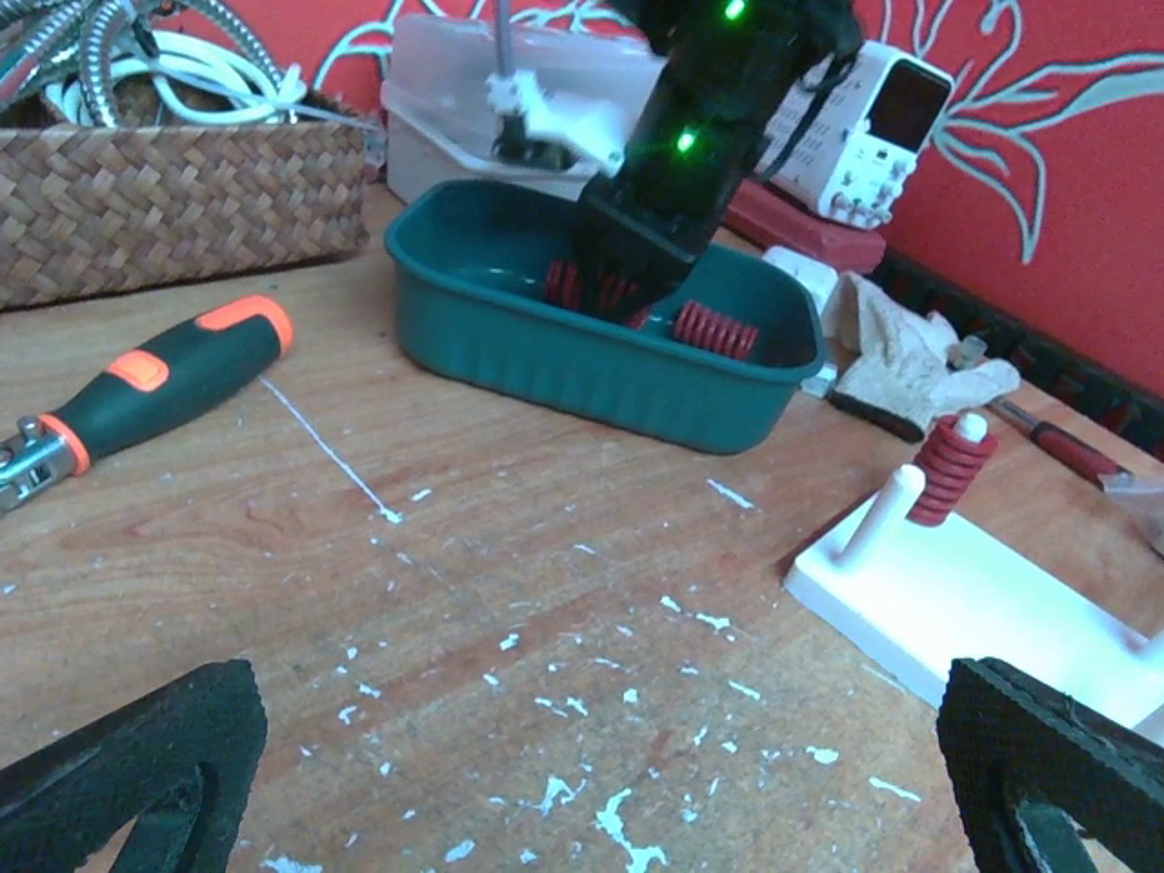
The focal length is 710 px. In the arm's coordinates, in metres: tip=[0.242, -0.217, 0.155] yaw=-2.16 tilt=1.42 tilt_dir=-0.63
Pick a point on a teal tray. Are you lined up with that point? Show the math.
Teal tray: pixel (544, 364)
Spot straight below the gripper: below the picture
Offset right in the picture ≈ -0.006 m
Offset up in the picture ≈ 0.264 m
Picture right, in the arm's axes = (cos(yaw), sin(yaw)) = (cos(-2.16), sin(-2.16)) = (-0.556, -0.831)
Picture up, in the arm's axes = (-sin(yaw), cos(yaw)) = (0.831, -0.556)
Move = offset right × picture right + offset up × picture up = -0.006 × (-0.556, -0.831) + 0.264 × (0.831, -0.556) = (0.223, -0.142) m
Target = tip + move = (0.242, -0.217) + (0.223, -0.142) = (0.465, -0.359) m
Distance to move = √(0.223² + (-0.142)²) = 0.264 m
Lined up (within 0.02 m)? 0.264 ≥ 0.02, so no
